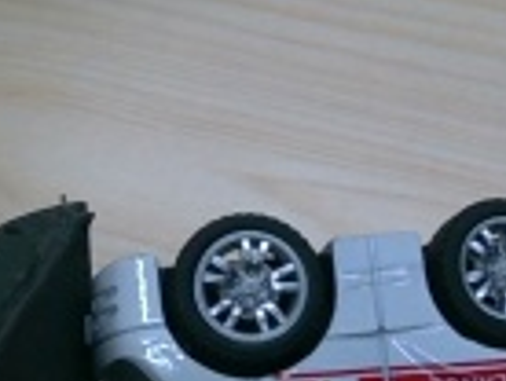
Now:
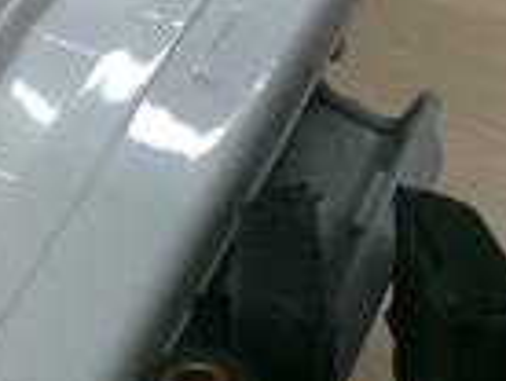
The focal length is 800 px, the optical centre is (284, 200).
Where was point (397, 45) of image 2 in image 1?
out of view
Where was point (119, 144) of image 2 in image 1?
out of view
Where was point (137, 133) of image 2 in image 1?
out of view
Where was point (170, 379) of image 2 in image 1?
on the gripper
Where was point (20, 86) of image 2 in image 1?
out of view
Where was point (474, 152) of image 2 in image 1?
out of view
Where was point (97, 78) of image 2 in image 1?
out of view
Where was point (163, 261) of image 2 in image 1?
out of view
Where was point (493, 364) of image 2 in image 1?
on the gripper
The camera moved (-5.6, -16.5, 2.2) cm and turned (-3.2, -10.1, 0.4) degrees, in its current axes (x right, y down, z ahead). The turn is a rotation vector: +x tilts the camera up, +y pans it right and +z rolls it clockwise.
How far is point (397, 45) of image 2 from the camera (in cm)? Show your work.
Same point in image 1: out of view, so can't triangulate
Depth ≈ 25.7 cm
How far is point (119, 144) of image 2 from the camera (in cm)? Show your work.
Same point in image 1: out of view, so can't triangulate
Depth ≈ 9.8 cm
